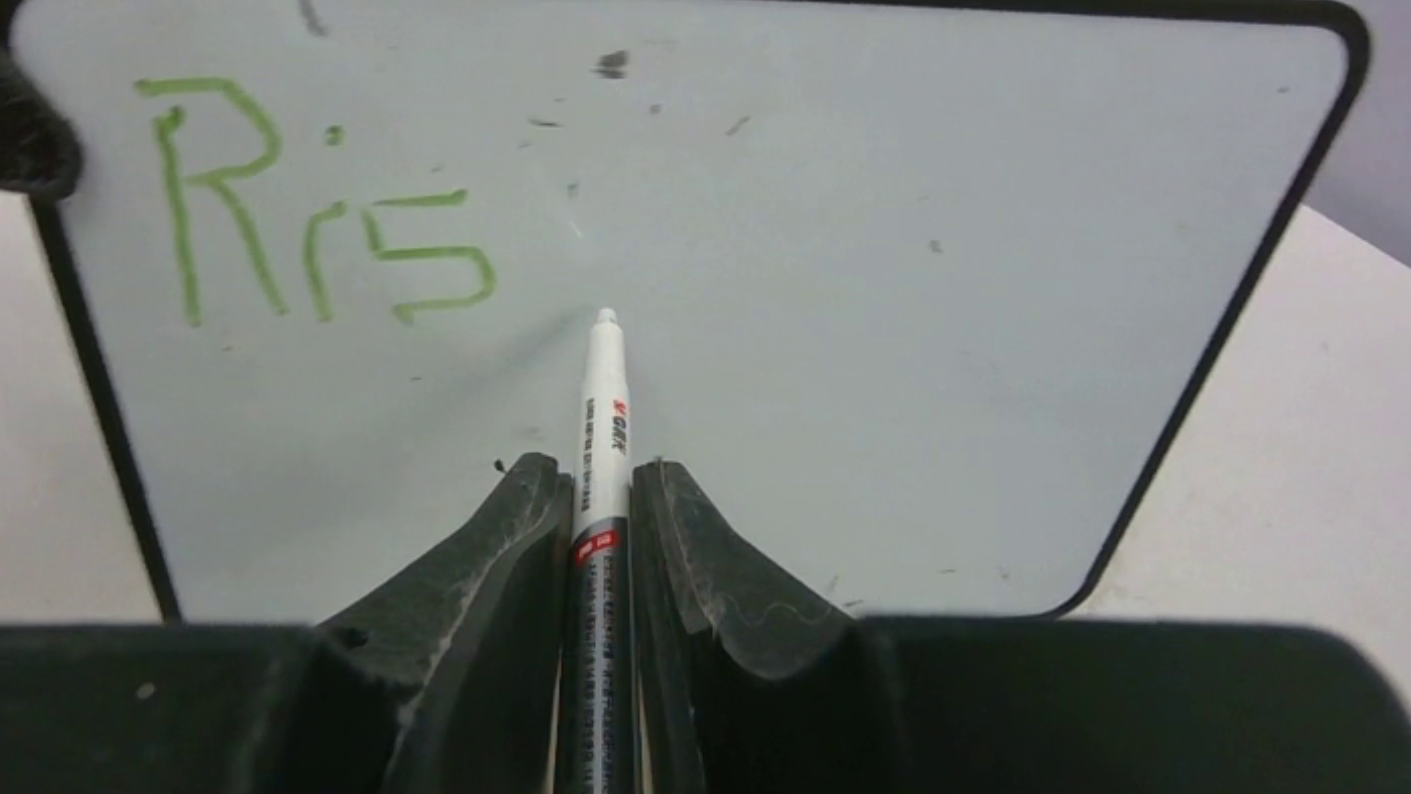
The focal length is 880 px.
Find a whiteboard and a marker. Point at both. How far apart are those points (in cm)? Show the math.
Whiteboard: pixel (911, 196), depth: about 20.0 cm
Marker: pixel (596, 792), depth: about 9.4 cm
Offset across the image: about 11.0 cm
Depth offset = 20.0 - 9.4 = 10.6 cm
Straight-line distance = sqrt(offset across the image^2 + depth offset^2) = sqrt(11.0^2 + 10.6^2) = 15.3 cm
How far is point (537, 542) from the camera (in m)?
0.100
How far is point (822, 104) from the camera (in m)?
0.185
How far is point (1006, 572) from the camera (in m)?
0.282
